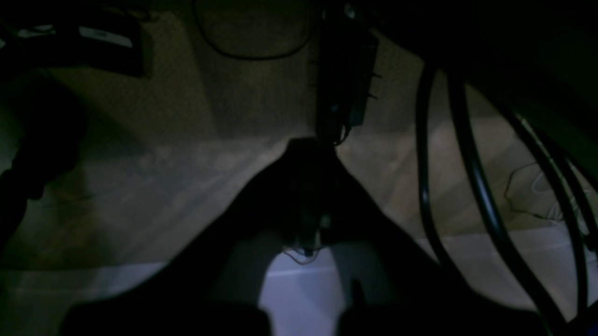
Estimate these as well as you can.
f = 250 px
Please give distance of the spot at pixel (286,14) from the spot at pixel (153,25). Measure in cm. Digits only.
27
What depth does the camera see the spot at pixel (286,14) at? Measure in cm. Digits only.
51
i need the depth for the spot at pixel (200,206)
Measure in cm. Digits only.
92
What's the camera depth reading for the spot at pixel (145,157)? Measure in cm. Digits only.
75
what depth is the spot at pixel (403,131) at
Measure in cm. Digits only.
79
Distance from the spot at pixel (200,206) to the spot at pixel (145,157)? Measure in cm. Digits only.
26
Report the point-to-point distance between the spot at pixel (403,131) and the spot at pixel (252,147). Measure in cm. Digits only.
46
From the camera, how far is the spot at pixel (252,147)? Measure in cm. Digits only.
75
